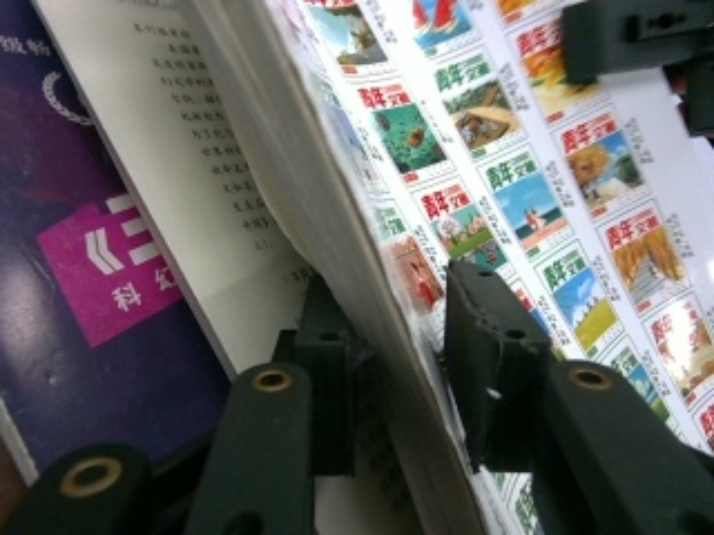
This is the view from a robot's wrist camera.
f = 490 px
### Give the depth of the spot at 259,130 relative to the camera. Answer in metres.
0.084 metres

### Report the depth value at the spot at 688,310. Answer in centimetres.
18.2 centimetres

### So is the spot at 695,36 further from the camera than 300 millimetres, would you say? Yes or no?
No

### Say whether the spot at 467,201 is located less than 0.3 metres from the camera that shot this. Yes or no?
Yes

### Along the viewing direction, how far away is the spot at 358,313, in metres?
0.087 metres

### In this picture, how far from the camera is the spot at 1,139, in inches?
3.7 inches

